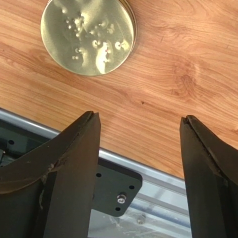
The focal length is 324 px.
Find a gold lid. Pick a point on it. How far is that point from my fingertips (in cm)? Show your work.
Where the fingertips would meet: at (139, 121), depth ≈ 14.9 cm
Gold lid: at (88, 31), depth ≈ 28.1 cm
Ahead = object depth - fingertip depth = 28.1 - 14.9 = 13.2 cm
Right of the fingertips ≈ -4.5 cm
Down from the fingertips ≈ -6.3 cm
Total distance = √(ahead² + right² + down²) = √(13.2² + (-4.5)² + (-6.3)²) = 15.3 cm
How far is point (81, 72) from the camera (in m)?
0.300
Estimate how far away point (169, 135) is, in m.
0.344
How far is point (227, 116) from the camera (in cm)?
32.9
